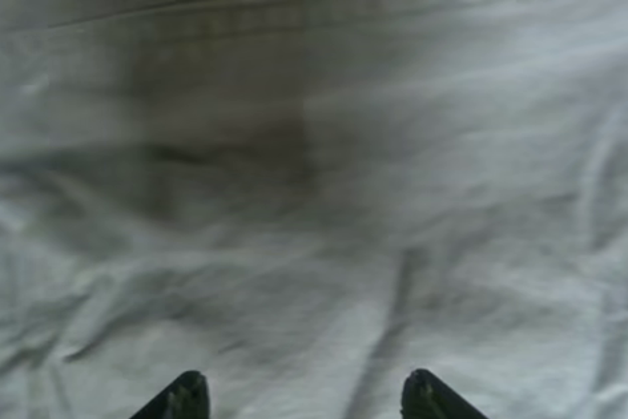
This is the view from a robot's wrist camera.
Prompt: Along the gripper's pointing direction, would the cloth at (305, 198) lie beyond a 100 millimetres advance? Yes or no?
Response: No

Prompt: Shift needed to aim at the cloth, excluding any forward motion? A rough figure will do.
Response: Right 0 millimetres, up 18 millimetres

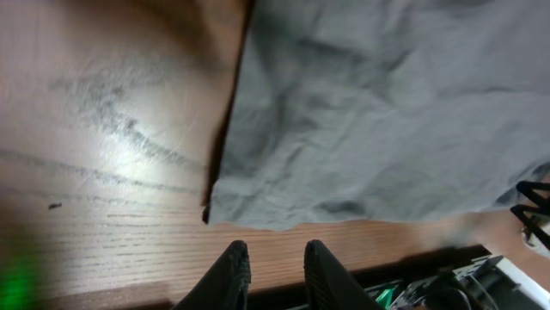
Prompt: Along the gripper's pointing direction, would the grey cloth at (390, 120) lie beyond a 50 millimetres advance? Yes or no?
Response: Yes

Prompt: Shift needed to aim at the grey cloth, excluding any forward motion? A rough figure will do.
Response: Right 81 millimetres, up 7 millimetres

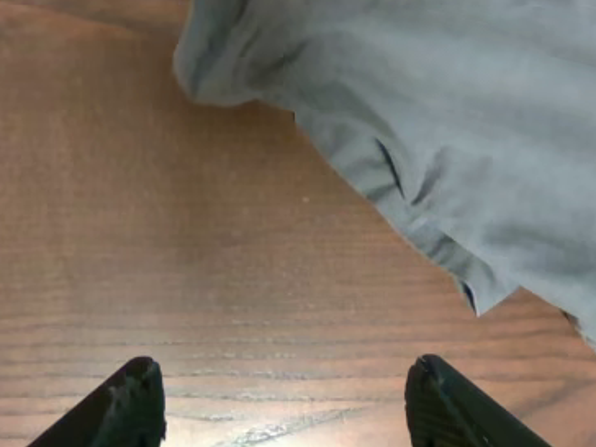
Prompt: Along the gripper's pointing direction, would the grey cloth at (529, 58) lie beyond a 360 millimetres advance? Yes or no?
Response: No

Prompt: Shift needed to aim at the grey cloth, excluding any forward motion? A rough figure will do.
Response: Right 124 millimetres, up 16 millimetres

